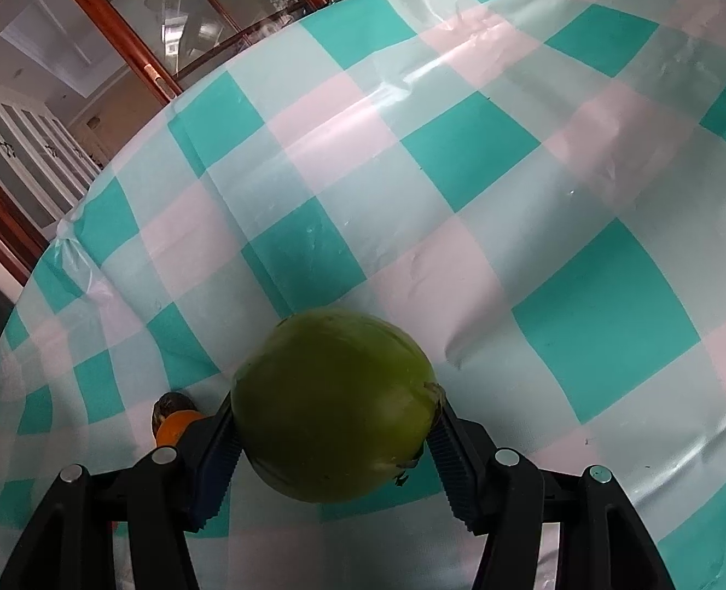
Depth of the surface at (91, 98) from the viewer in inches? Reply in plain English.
About 102.2 inches.
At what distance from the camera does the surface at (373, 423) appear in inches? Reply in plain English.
It's roughly 2.9 inches from the lens.
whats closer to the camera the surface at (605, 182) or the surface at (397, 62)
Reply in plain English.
The surface at (605, 182), it seems.
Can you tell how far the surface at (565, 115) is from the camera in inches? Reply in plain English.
Maybe 4.8 inches.
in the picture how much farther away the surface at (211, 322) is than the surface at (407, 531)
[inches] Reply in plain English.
Something like 3.7 inches.
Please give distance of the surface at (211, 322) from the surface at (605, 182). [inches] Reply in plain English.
The distance is about 8.7 inches.
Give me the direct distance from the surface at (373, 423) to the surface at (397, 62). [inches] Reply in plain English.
My estimate is 7.6 inches.
